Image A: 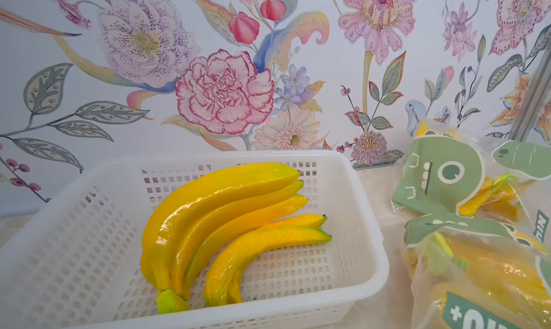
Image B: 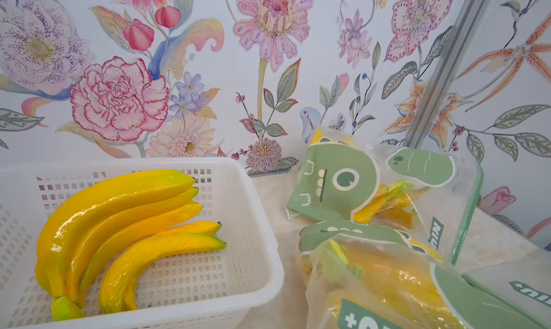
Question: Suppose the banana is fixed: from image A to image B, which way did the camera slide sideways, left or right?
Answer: right

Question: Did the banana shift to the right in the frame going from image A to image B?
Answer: no

